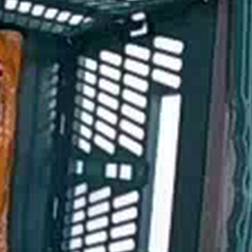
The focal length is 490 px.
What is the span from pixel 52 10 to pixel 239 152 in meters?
0.139

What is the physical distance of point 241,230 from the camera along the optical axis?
0.225 meters

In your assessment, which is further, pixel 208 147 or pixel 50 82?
pixel 50 82

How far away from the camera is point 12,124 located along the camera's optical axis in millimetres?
291

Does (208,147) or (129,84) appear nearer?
(208,147)

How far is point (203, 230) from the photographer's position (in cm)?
23.3

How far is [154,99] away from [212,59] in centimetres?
4.6

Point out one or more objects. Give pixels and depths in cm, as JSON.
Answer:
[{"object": "crate", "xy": [232, 167], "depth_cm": 23.0}]

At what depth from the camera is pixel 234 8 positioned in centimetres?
24.0

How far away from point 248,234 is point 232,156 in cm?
3.6

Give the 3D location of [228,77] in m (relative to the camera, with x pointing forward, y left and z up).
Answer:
(0.239, -0.046, 0.022)

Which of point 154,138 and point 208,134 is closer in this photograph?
point 208,134

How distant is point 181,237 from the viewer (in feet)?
0.804

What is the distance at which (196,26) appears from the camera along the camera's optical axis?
0.851 feet

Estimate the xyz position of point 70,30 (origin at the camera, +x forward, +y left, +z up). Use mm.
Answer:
(337, 39, 65)

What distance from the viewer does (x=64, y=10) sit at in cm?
29.2

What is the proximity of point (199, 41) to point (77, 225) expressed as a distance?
0.488 ft

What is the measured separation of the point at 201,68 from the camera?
25.2 centimetres
